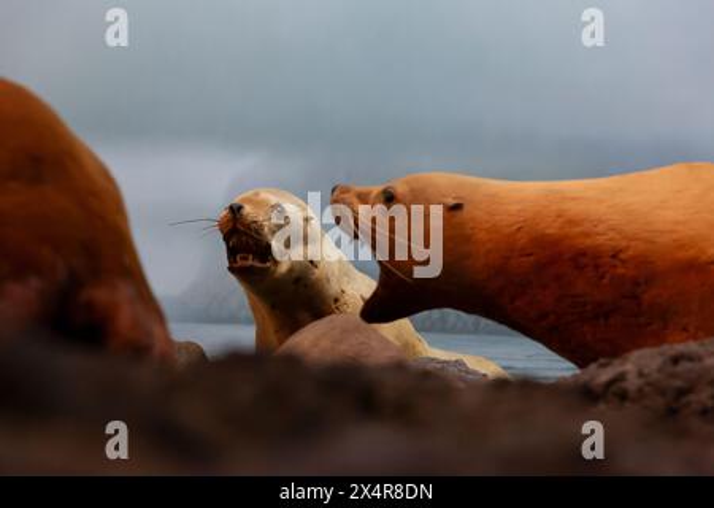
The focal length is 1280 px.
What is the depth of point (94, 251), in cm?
184.3
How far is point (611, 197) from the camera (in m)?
2.899
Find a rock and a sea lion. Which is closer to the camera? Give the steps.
Rock: pixel (341, 343), depth ≈ 257.3 cm
Sea lion: pixel (303, 278), depth ≈ 371.7 cm
Comparison: 257.3 < 371.7
Answer: rock
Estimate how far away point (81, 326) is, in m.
1.779
